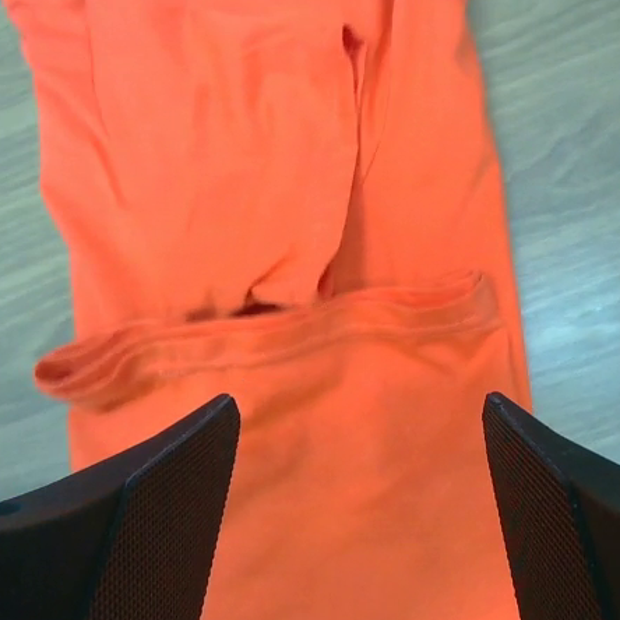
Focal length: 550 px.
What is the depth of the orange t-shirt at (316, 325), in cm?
24.6
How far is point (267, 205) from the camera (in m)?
0.248
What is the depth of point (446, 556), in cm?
23.9
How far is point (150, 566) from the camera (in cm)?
9.5
